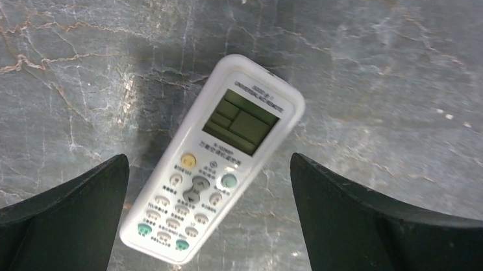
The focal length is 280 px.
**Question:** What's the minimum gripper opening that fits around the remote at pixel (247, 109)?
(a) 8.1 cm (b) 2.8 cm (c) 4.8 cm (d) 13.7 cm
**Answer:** (c)

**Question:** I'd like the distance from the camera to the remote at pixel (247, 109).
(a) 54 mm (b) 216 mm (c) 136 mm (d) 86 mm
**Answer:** (c)

